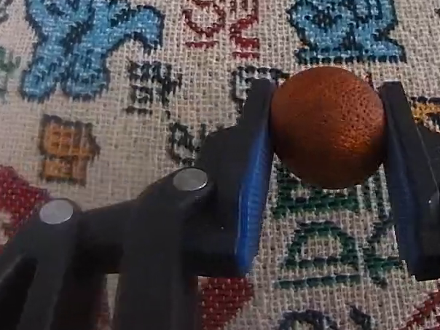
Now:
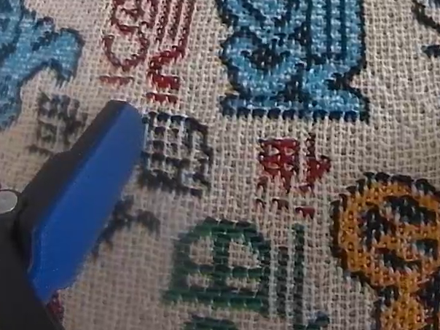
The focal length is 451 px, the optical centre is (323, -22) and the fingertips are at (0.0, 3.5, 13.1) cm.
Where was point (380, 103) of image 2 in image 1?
[412, 49]
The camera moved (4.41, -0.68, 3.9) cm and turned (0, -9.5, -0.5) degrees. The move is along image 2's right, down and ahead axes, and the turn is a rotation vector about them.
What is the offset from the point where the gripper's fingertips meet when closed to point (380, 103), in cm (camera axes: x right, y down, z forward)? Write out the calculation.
Match in image 1: (412, 49)
Lens distortion: small
With the camera's turn undone = (412, 49) rotated by (0, 9.5, 0.5) degrees = (492, 54)
Parallax in x = 492 - 380 = 112 px
Pixels from centre = 492 - 323 = 169 px
Depth = (focal length * move right - pixels from centre * move ahead) / parallax = (451 * 4.41 - 169 * 3.9) / 112 = (1988.91 - 659.1) / 112 = 1329.81 / 112 = 11.9 cm
Right of the camera = (x - centre x) * depth / focal length = (380 - 323) * 11.9 / 451 = 1.5 cm
Down from the camera = (y - centre y) * depth / focal length = (103 - (-22)) * 11.9 / 451 = 3.3 cm
Offset = (right, down, depth) - fingertips = (1.5, 3.3, 11.9) - (0.0, 3.5, 13.1) = (1.5, -0.2, -1.2) cm
If I closed now, would that point be between the fingertips? yes
